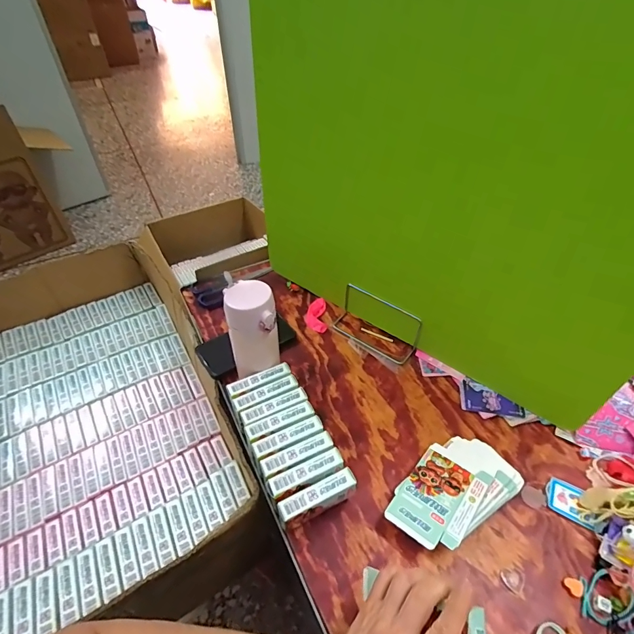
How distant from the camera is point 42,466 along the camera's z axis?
665 mm

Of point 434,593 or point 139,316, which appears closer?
point 434,593

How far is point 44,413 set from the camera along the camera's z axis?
29.43 inches

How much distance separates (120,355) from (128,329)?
0.241 ft

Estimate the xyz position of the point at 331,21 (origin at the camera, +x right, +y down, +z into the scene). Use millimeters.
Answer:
(21, -431, 556)

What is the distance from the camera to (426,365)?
65.0 cm

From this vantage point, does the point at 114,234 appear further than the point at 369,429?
Yes

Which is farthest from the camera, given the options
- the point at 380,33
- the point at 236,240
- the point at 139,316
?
the point at 236,240

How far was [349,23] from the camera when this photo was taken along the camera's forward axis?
0.57 metres

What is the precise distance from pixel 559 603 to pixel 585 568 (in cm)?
5.7

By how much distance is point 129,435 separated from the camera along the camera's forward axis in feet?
2.30

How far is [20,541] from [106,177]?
2.14 meters

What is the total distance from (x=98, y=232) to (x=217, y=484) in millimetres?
1869

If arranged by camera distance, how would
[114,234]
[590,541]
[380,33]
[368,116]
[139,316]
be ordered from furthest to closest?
[114,234] → [139,316] → [368,116] → [380,33] → [590,541]

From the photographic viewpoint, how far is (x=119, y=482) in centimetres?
64.3

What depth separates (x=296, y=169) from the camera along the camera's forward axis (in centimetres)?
69.8

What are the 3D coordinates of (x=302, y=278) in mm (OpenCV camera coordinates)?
(-32, -86, 837)

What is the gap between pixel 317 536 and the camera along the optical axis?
18.46 inches

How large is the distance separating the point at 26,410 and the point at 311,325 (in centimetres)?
58.3

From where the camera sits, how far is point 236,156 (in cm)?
258.2

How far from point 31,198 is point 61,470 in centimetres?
149.0

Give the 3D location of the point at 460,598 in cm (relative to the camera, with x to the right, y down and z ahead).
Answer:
(11.5, 22.5, 30.5)

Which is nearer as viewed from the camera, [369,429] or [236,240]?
[369,429]
